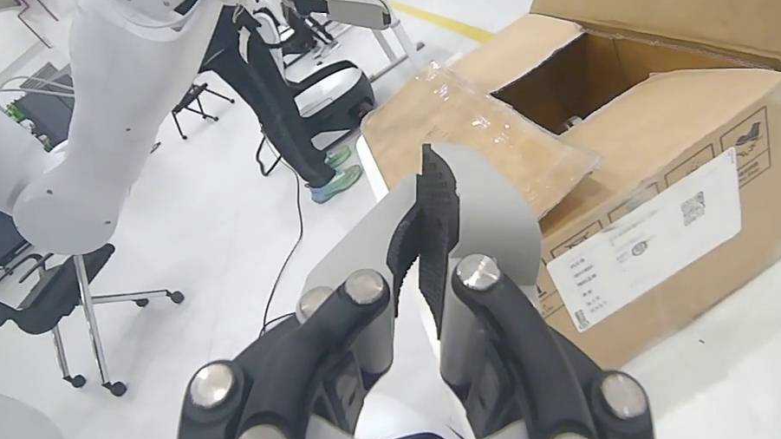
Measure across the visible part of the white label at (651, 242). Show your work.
Physical size ≈ 13.2 cm
Edges: (562, 299), (739, 187)
Size in pixels = sqrt((739 - 562)^2 + (299 - 187)^2) = 209 px
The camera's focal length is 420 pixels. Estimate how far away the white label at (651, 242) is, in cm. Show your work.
Depth = focal length * physical size / size in pixels = 420 * 13.2 / 209 = 26.5 cm
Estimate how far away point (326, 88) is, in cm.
238.8
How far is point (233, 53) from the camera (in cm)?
166.7
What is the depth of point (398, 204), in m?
0.112
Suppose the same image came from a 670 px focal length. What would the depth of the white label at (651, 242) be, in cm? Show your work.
Depth = focal length * physical size / size in pixels = 670 * 13.2 / 209 = 42.3 cm
